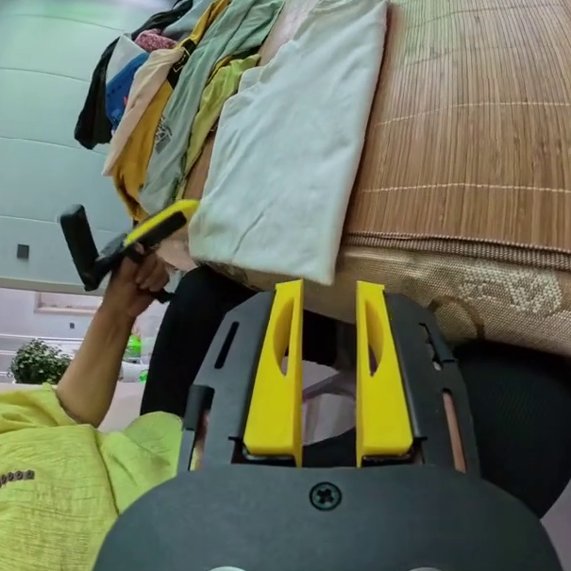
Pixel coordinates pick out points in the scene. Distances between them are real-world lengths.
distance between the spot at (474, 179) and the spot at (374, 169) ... 7.6 cm
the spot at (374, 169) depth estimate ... 17.7 cm
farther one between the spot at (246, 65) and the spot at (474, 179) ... the spot at (246, 65)
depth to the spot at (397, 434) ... 5.7 cm
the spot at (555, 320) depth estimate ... 8.2 cm
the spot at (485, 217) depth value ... 11.3 cm
